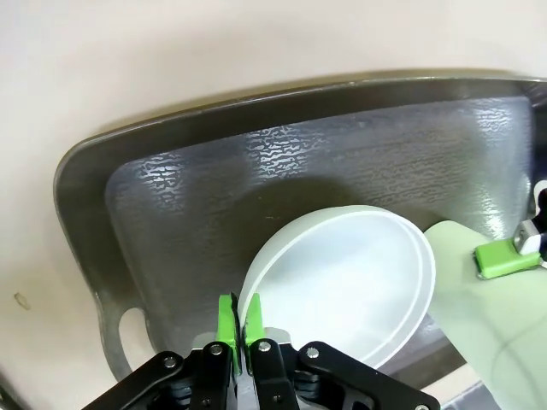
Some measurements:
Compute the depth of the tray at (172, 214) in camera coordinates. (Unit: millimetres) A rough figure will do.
170 millimetres

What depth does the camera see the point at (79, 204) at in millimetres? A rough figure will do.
140 millimetres

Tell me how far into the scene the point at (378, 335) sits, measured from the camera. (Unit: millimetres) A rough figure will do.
171 millimetres

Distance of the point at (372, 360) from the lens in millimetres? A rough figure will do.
166 millimetres

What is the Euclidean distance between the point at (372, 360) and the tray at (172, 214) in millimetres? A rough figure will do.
147 millimetres

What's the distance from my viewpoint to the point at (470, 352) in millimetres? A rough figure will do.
142 millimetres

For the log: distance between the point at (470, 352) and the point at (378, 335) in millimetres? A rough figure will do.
60 millimetres

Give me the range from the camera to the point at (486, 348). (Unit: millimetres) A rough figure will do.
128 millimetres

